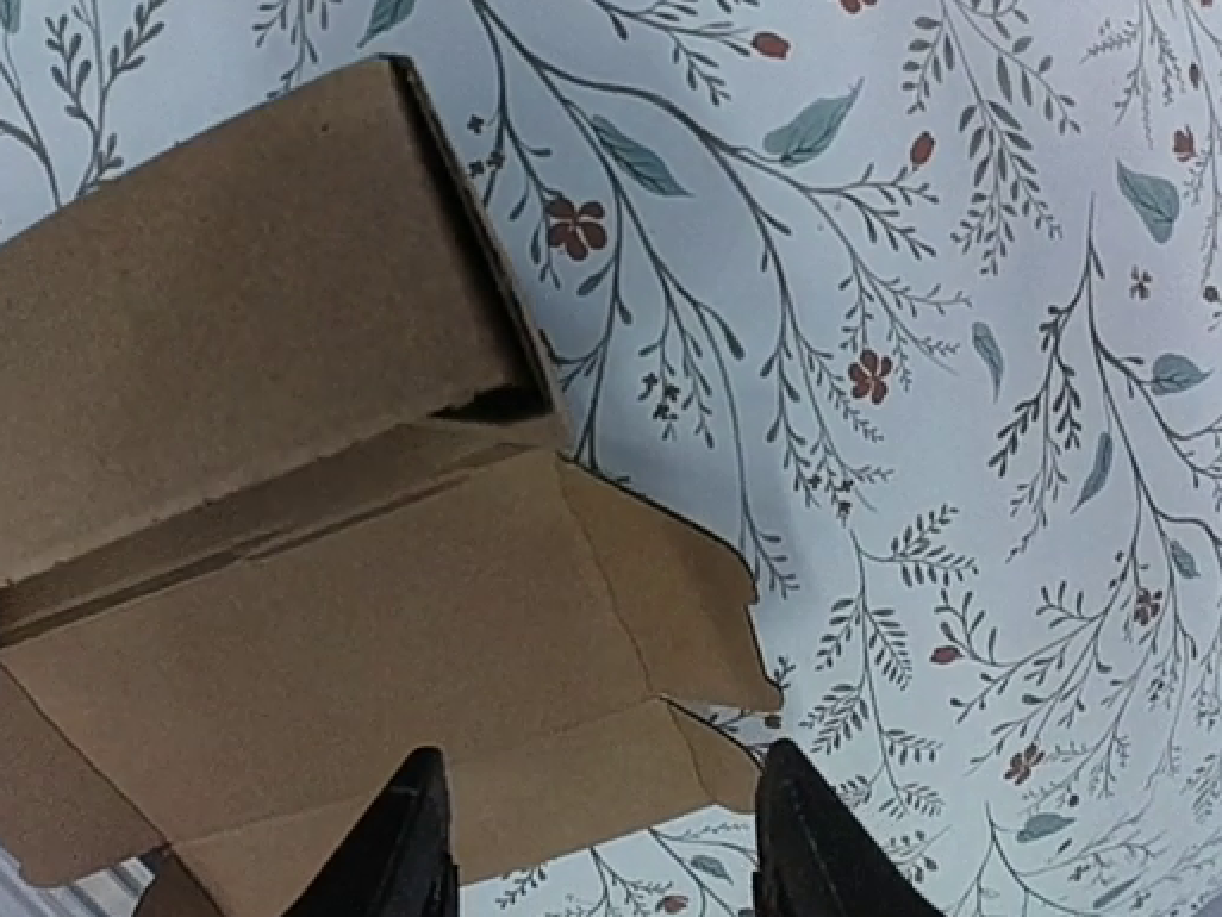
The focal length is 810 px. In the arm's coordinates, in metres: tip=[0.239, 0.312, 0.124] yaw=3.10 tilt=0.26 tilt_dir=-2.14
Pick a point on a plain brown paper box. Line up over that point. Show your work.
Plain brown paper box: pixel (215, 439)
Spot straight below the gripper: (538, 494)
Error right in the picture ≈ -0.045 m
Error up in the picture ≈ 0.044 m
Picture right, in the arm's axes = (cos(yaw), sin(yaw)) = (cos(3.10), sin(3.10)) = (-0.999, 0.042)
Picture up, in the arm's axes = (-sin(yaw), cos(yaw)) = (-0.042, -0.999)
Move = error right · picture right + error up · picture up = -0.045 · (-0.999, 0.042) + 0.044 · (-0.042, -0.999) = (0.043, -0.046) m
Target = tip + move = (0.239, 0.312) + (0.043, -0.046) = (0.282, 0.266) m
Distance to move = √(0.043² + (-0.046)²) = 0.063 m
Already lined up (within 0.02 m)? 0.063 ≥ 0.02, so no
